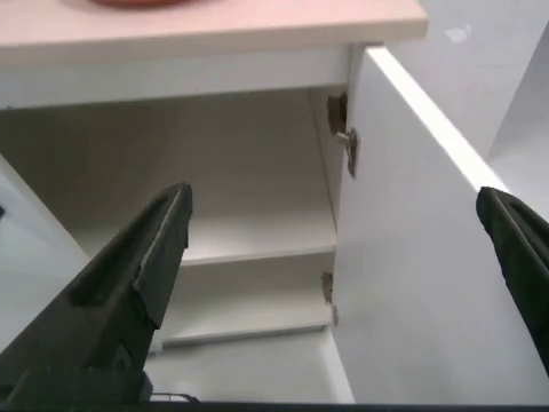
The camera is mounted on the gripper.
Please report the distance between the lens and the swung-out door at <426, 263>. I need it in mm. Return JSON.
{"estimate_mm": 287}

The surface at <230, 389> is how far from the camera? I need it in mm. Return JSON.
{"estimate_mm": 821}

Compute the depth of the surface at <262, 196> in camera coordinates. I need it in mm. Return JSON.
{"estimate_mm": 650}

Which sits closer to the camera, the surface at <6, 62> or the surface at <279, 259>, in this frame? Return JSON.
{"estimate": "surface at <6, 62>"}

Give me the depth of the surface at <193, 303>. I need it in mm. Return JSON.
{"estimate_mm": 836}

